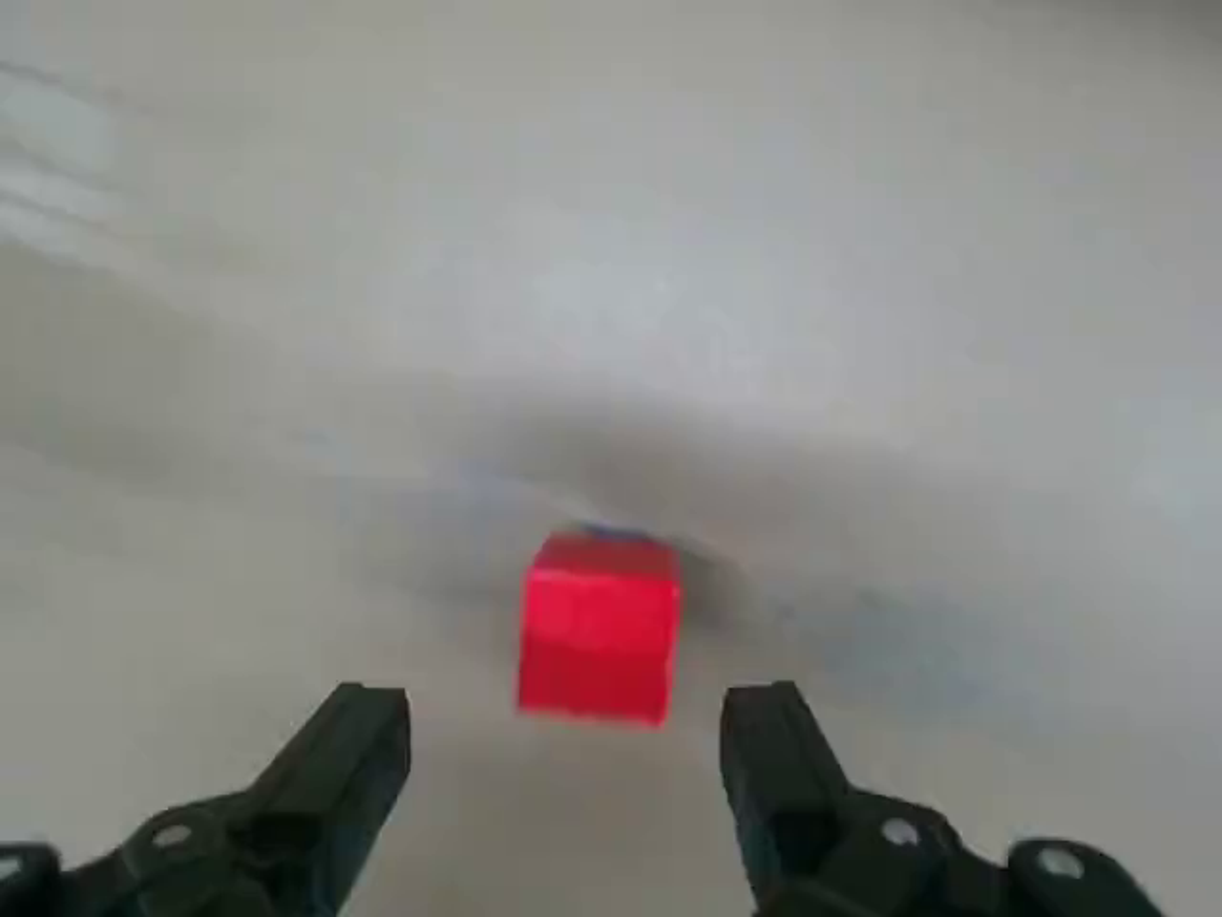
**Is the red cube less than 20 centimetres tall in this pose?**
Yes

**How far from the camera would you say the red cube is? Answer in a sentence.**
It's roughly 23.3 centimetres from the lens.

